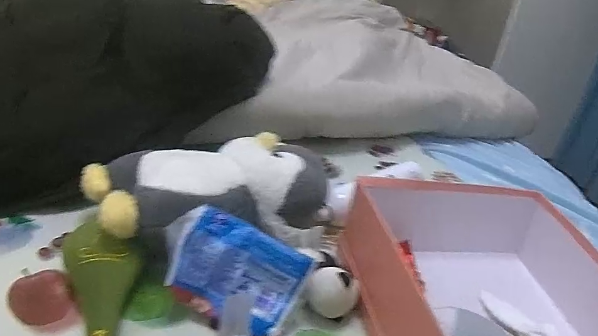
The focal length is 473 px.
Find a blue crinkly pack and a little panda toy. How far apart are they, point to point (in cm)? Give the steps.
Blue crinkly pack: at (243, 271), depth ~ 48.2 cm
Little panda toy: at (337, 290), depth ~ 49.8 cm
Difference across the image ~ 10.0 cm
Depth difference = 49.8 - 48.2 = 1.6 cm
Straight-line distance = sqrt(difference across the image**2 + depth difference**2) = sqrt(10.0**2 + 1.6**2) = 10.1 cm
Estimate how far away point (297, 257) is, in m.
0.482
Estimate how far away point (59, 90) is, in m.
0.539
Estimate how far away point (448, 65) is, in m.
1.273
